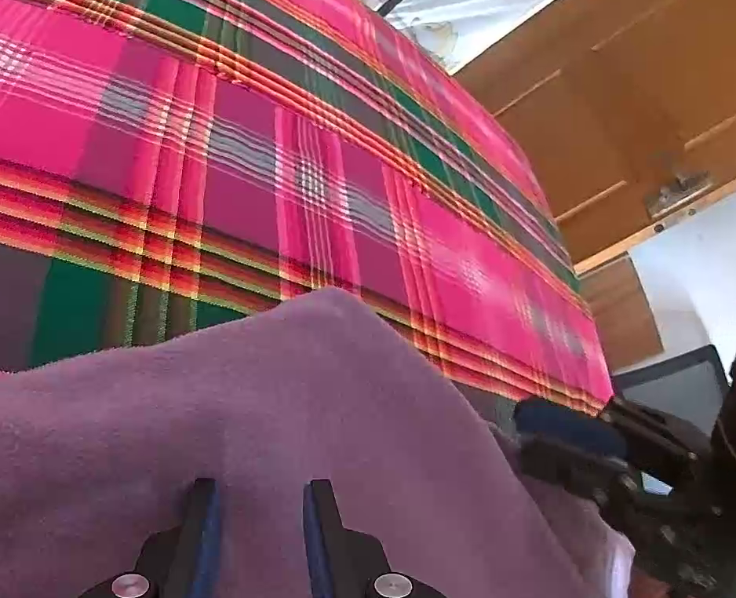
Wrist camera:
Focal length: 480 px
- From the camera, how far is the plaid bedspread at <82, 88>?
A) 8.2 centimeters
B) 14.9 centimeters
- B) 14.9 centimeters
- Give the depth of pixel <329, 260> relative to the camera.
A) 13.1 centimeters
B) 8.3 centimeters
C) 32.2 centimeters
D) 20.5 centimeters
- D) 20.5 centimeters
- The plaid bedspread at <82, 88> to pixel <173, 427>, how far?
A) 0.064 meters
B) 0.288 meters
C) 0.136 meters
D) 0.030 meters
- C) 0.136 meters
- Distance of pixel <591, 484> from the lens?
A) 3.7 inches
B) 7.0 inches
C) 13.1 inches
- B) 7.0 inches
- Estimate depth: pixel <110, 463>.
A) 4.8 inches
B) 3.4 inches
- B) 3.4 inches
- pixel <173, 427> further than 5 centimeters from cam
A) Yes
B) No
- A) Yes
